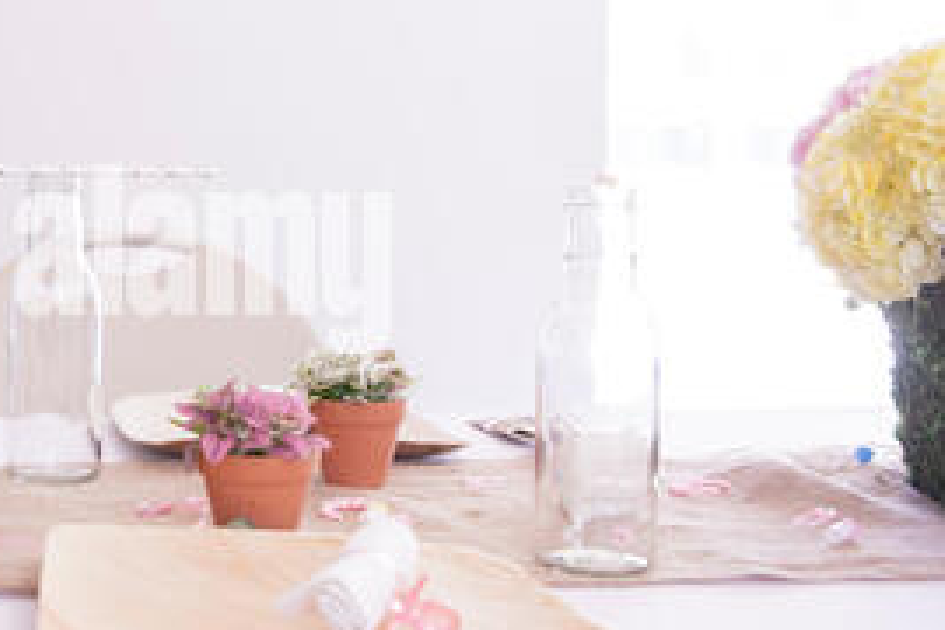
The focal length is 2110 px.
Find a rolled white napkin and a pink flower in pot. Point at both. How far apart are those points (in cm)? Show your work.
Rolled white napkin: at (362, 579), depth: about 89.3 cm
Pink flower in pot: at (253, 453), depth: about 112.1 cm
Difference across the image: about 5.5 cm
Depth difference = 112.1 - 89.3 = 22.8 cm
Distance = sqrt(difference across the image^2 + depth difference^2) = sqrt(5.5^2 + 22.8^2) = 23.5 cm
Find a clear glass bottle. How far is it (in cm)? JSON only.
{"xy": [596, 400], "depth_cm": 112.6}
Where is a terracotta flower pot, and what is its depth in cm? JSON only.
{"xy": [260, 488], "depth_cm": 112.2}
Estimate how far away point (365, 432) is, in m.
1.24
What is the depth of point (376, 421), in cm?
124.0
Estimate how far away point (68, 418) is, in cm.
129.6
